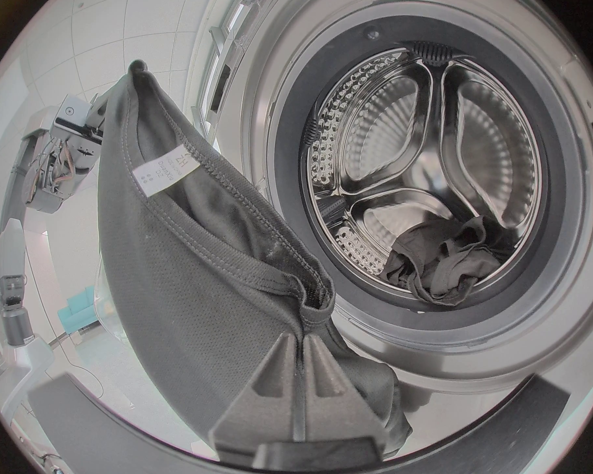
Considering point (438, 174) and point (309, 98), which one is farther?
point (438, 174)

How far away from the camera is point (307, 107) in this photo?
18.3cm

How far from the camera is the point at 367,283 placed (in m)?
0.24

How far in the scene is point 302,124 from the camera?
0.20m

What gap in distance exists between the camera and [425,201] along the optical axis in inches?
12.32

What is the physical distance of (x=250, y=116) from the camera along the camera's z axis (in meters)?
0.23

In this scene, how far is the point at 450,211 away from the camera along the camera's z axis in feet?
0.90

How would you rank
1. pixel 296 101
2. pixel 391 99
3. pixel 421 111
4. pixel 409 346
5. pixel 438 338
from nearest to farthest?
pixel 438 338, pixel 409 346, pixel 296 101, pixel 421 111, pixel 391 99

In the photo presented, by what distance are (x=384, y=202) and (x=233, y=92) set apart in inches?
15.91

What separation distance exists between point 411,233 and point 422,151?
0.18 m

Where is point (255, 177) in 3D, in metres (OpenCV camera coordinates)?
(-0.071, -0.103, 0.278)

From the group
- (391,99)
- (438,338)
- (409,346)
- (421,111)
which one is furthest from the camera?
(391,99)

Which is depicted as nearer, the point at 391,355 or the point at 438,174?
the point at 391,355

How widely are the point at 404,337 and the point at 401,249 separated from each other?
5.01 inches

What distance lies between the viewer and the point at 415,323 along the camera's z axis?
0.15m

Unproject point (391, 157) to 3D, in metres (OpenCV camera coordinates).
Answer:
(0.219, -0.186, 0.342)

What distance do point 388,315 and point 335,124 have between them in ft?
1.43

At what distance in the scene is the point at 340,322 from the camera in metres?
0.23

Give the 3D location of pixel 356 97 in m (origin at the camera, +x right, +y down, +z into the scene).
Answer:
(0.148, -0.349, 0.337)

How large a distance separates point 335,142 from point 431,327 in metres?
0.45

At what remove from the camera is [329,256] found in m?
0.27

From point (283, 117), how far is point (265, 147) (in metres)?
0.06

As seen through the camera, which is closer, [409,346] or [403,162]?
[409,346]
